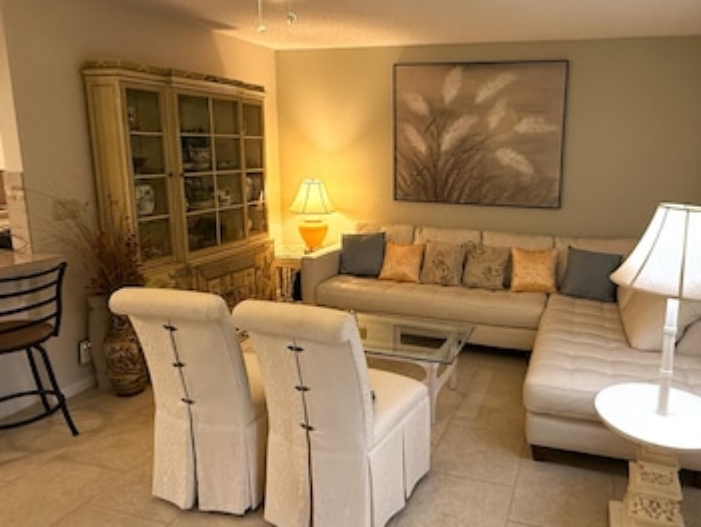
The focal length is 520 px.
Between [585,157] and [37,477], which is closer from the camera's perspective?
[37,477]

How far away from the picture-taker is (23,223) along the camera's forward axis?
3301 millimetres

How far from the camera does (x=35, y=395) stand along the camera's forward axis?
3.44 m

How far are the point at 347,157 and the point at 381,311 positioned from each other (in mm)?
1682

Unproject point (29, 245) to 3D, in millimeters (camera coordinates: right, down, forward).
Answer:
(-1764, -117, 3328)

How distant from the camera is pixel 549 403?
243cm

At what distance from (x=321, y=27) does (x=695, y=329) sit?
10.9 ft

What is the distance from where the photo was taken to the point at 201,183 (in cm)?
414

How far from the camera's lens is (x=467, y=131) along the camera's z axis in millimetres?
4373

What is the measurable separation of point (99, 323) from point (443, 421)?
7.24ft

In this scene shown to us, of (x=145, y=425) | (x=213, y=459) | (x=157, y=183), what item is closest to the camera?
(x=213, y=459)

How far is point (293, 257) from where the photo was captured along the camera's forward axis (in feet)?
16.3

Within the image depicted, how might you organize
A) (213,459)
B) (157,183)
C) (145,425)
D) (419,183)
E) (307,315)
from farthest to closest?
1. (419,183)
2. (157,183)
3. (145,425)
4. (213,459)
5. (307,315)

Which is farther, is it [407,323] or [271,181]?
[271,181]

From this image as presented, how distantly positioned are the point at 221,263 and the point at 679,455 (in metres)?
3.39

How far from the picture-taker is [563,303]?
3571 millimetres

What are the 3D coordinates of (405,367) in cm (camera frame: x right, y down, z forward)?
(35, 59, 299)

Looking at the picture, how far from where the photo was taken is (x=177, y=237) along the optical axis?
12.9 ft

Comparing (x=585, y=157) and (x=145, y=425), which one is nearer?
(x=145, y=425)

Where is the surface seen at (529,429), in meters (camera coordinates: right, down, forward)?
(0.93, 0.84, 2.54)

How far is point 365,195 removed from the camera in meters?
4.99

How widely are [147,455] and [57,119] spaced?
198 centimetres

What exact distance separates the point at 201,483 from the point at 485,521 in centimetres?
124
